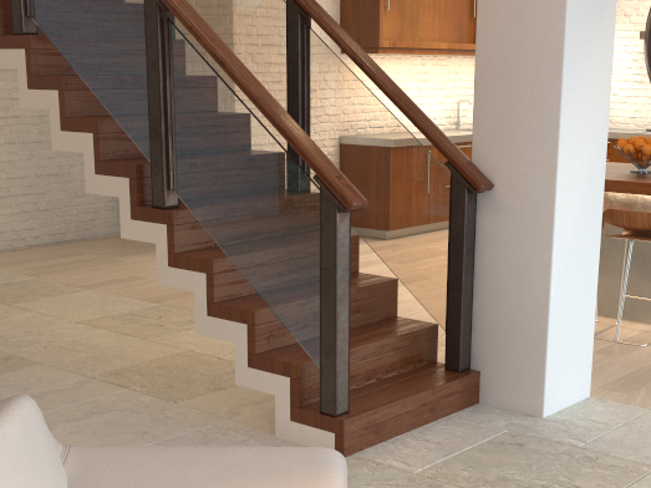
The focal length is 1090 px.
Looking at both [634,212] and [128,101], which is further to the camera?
[634,212]

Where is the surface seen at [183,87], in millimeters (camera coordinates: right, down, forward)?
(-611, -665, 4803)

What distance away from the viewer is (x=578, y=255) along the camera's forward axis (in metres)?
4.95

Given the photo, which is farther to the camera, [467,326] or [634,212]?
[634,212]

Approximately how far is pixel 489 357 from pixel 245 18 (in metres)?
2.17

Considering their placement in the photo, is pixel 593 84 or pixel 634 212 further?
pixel 634 212

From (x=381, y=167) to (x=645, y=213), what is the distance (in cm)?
176

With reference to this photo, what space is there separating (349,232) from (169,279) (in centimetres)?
104

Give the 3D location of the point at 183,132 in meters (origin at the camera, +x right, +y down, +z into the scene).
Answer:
(-0.62, -0.48, 4.84)

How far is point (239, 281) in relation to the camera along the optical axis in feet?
16.0

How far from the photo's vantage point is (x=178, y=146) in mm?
4873

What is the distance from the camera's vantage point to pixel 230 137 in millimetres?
4646

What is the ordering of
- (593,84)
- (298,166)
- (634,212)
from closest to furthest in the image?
(298,166)
(593,84)
(634,212)

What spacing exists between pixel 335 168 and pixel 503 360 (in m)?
1.33

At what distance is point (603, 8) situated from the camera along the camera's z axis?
484 cm

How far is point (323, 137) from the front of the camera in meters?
5.50

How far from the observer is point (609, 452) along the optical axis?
4.44m

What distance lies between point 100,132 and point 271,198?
1086 millimetres

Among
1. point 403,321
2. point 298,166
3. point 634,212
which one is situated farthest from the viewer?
point 634,212

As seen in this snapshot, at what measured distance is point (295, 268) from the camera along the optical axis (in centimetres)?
449

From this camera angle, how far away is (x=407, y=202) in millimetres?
5193

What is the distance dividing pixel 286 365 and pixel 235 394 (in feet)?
2.67

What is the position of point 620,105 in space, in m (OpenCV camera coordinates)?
(3.19, -1.48, 11.90)
